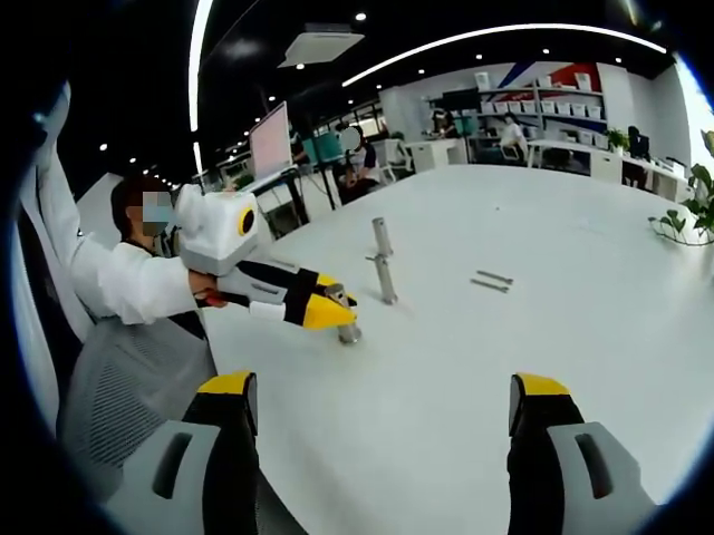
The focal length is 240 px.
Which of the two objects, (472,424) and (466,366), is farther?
(466,366)

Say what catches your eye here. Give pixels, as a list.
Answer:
- held pin (348, 330)

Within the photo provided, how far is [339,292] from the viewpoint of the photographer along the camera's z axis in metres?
0.220

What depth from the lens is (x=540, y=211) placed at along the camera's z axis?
0.411 metres

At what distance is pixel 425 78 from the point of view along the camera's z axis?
13.694ft

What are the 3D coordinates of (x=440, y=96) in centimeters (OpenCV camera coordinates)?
(160.7, -411.5, 422.1)

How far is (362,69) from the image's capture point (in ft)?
12.097

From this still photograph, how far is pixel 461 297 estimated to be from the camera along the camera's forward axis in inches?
10.46

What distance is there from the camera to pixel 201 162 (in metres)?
3.685

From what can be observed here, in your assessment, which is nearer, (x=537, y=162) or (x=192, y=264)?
(x=192, y=264)

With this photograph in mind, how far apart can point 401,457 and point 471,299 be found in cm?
18.8

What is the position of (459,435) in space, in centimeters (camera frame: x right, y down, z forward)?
(6.5, 12.0, 13.5)

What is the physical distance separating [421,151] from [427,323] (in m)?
3.421

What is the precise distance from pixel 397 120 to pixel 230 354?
6140 mm

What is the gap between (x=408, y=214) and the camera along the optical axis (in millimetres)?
547

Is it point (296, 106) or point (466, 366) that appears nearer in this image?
point (466, 366)

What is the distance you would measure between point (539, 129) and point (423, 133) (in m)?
2.736

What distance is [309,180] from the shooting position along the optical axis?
81.57 inches
